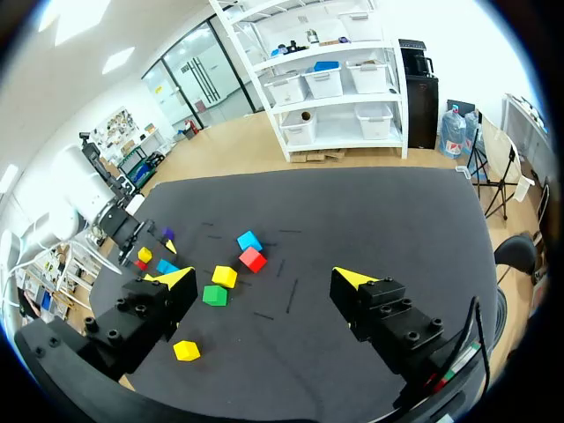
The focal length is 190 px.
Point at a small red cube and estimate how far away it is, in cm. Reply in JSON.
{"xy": [251, 257], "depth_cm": 30.2}
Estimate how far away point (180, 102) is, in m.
3.565
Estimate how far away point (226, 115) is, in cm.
360.5
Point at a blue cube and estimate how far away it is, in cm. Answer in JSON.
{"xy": [248, 240], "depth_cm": 33.1}
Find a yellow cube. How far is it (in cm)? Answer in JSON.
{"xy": [224, 277], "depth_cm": 29.5}
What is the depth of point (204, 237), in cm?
43.0
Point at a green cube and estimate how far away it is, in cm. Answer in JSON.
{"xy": [214, 294], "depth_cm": 27.6}
